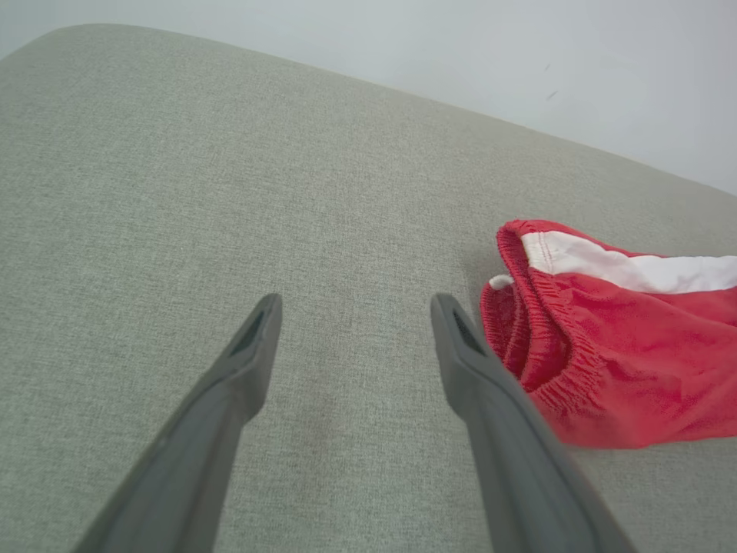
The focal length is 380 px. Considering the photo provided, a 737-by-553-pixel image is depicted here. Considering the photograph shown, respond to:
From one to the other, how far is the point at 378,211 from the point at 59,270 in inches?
7.57

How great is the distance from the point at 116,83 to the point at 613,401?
1.362 feet

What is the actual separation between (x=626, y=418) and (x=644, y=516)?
6.6 centimetres

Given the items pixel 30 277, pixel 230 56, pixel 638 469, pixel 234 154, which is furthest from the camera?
pixel 230 56

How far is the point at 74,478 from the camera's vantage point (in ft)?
0.492

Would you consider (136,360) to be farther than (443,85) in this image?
No

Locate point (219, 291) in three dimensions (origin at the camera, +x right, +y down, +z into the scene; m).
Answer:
(-0.082, 0.008, 0.204)

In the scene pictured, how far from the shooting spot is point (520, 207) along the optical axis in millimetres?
315

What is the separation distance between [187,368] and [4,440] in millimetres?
77

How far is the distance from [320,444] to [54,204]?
20.6 cm

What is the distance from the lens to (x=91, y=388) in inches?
6.53

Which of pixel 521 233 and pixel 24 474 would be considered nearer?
pixel 24 474

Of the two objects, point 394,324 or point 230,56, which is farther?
point 230,56

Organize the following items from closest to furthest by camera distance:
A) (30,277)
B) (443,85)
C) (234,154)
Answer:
1. (30,277)
2. (234,154)
3. (443,85)

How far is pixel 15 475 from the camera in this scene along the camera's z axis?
0.143 m

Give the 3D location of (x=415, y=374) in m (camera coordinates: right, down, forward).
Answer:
(0.026, 0.054, 0.210)

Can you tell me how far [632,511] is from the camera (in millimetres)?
211

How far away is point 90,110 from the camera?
0.264 m

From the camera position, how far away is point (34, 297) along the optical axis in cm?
17.7

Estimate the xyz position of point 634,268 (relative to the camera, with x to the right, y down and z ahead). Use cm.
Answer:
(18.4, -0.5, 26.3)

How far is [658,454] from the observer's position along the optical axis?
231 mm

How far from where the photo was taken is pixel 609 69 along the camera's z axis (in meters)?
0.561

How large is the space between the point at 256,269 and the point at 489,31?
51.9 centimetres
